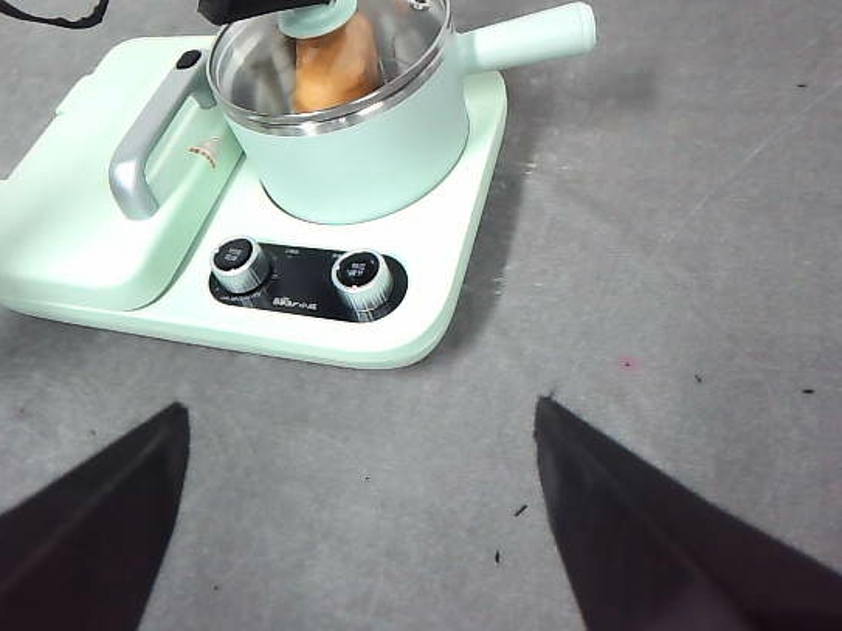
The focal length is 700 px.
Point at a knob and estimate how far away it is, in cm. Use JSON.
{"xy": [362, 275], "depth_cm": 40.3}
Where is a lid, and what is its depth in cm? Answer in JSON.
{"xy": [402, 2], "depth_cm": 43.5}
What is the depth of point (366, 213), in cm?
44.6
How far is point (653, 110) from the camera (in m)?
0.522
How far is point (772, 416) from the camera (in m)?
0.368
